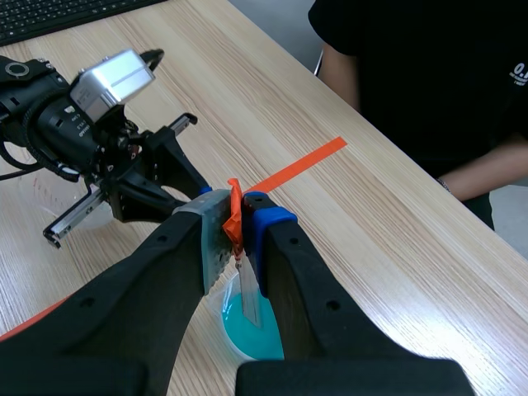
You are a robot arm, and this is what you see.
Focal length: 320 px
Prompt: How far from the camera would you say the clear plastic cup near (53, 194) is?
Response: 17.4 inches

